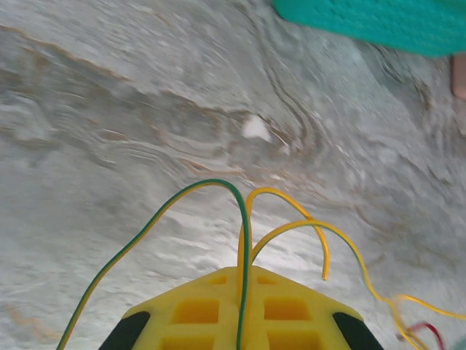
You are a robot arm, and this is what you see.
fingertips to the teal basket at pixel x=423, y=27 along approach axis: 182 millimeters
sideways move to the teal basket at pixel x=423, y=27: right by 143 millimeters
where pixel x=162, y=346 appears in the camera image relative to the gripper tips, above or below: below
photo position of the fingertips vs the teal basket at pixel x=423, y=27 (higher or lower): lower
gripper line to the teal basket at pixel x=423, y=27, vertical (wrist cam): up by 81 millimeters
